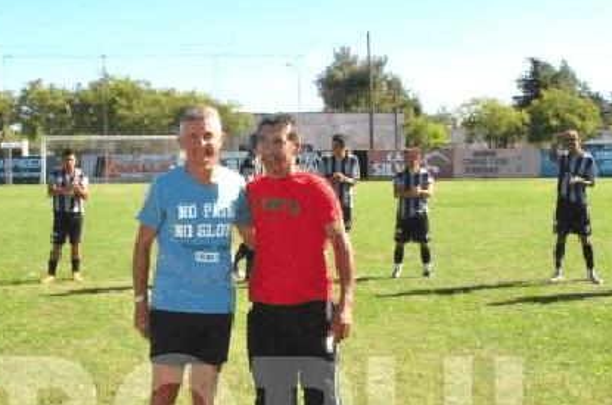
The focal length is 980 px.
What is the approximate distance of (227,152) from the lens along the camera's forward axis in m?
66.4

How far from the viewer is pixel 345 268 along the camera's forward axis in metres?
5.42

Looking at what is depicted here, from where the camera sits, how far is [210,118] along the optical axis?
208 inches

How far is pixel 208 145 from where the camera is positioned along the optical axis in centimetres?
525

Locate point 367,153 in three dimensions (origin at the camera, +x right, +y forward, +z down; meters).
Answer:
(3.91, 62.31, -3.07)

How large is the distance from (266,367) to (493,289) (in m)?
8.77

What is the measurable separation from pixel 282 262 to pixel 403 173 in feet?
35.0

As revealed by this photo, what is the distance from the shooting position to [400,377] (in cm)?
837

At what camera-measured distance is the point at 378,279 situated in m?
15.3

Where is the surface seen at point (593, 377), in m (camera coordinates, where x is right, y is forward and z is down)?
(2.41, 8.21, 1.47)

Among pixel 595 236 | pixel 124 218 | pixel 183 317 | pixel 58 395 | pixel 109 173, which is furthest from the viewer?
pixel 109 173

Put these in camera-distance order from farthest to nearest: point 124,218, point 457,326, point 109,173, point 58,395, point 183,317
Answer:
point 109,173, point 124,218, point 457,326, point 58,395, point 183,317

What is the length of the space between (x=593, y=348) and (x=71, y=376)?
4.92m

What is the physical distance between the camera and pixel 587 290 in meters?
13.4

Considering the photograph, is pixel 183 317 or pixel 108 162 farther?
pixel 108 162

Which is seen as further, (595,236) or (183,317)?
(595,236)

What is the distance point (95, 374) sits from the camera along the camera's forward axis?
8578mm

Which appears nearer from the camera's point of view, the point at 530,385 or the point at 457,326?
the point at 530,385

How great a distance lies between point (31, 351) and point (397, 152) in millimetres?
51383

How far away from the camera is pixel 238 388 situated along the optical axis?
8.12 m

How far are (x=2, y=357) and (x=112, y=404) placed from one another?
2.25 meters

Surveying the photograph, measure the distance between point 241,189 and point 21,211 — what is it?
29334 millimetres

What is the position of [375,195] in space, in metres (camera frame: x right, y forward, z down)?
(3.04, 43.12, -0.32)
